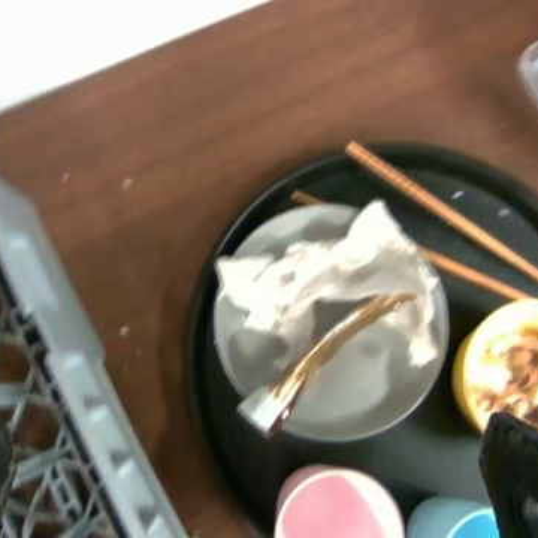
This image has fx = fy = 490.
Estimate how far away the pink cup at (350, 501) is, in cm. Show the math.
Actual size ~ 7.2 cm
Opposite edges: (278, 501), (393, 501)
Apparent size = 393 - 278 = 115 px
Depth = focal length * actual size / apparent size = 490 * 7.2 / 115 = 30.7 cm
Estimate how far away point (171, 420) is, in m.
0.384
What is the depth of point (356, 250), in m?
0.386
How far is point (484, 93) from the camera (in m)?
0.466
